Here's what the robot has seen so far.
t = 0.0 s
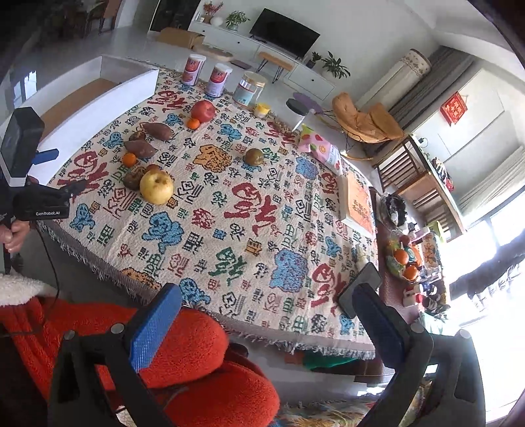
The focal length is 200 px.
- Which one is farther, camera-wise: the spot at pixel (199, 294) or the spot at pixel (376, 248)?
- Given the spot at pixel (199, 294) and the spot at pixel (376, 248), the farther one from the lens is the spot at pixel (376, 248).
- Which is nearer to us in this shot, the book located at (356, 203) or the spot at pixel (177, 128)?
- For the book located at (356, 203) versus the spot at pixel (177, 128), closer to the camera is the spot at pixel (177, 128).
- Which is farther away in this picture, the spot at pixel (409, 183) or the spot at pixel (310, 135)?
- Comparing how far the spot at pixel (409, 183) and the spot at pixel (310, 135) are from the camera, the farther is the spot at pixel (409, 183).
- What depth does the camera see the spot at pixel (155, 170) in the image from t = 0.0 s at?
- Measured from the camera, the spot at pixel (155, 170) in the image from t = 0.0 s is 33.2 centimeters away.
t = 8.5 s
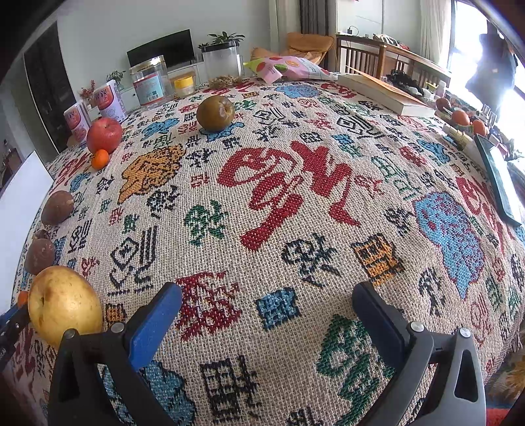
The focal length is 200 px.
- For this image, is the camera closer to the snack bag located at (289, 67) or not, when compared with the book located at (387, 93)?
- no
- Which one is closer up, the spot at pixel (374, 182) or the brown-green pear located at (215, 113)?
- Between the spot at pixel (374, 182) and the brown-green pear located at (215, 113), the lens is nearest to the spot at pixel (374, 182).
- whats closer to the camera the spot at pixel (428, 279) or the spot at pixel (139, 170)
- Depth-wise, of the spot at pixel (428, 279) and the spot at pixel (139, 170), the nearer is the spot at pixel (428, 279).
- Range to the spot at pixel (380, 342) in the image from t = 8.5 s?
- Seen from the camera, the spot at pixel (380, 342) in the image from t = 8.5 s lies at a depth of 6.8 centimeters.
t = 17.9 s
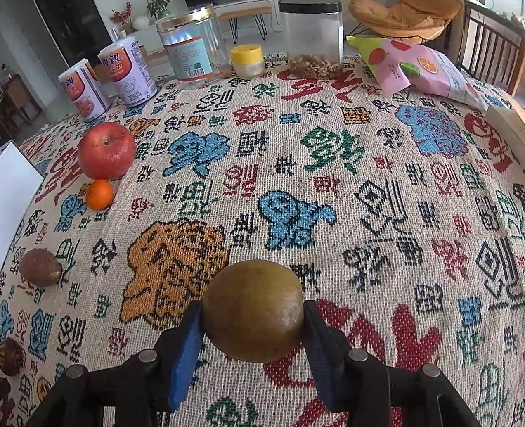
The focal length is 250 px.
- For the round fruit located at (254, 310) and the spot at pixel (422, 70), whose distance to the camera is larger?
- Between the round fruit located at (254, 310) and the spot at pixel (422, 70), the more distant from the lens is the spot at pixel (422, 70).
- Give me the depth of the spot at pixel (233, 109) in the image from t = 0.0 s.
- The spot at pixel (233, 109) in the image from t = 0.0 s appears at a camera distance of 61.1 centimeters.
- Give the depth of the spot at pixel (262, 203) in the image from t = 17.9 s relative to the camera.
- The picture puts the spot at pixel (262, 203) in the image from t = 17.9 s at a depth of 20.3 centimeters.
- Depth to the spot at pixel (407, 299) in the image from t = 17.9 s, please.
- The z-distance from the camera to the spot at pixel (407, 299) in the image from t = 17.9 s is 14.3 centimeters.
